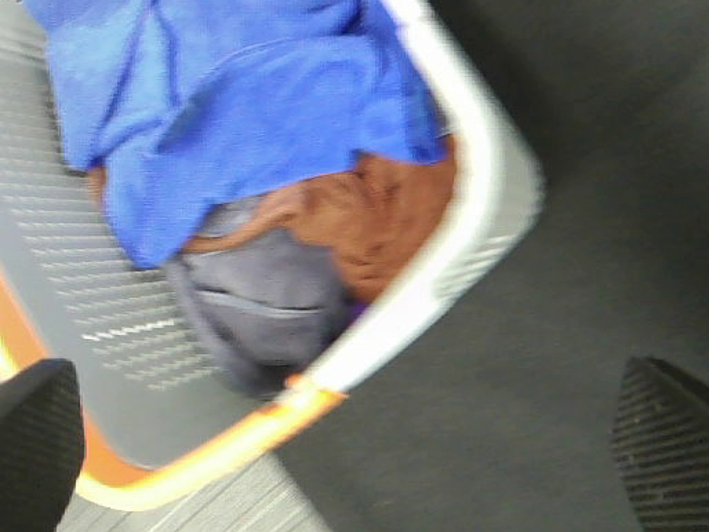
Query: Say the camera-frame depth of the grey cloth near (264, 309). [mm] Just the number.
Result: 417
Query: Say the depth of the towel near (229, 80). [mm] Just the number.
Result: 400
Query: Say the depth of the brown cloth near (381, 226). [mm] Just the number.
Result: 394
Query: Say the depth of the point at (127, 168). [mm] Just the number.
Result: 435
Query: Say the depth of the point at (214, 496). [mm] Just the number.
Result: 545
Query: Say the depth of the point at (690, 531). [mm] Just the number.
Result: 103
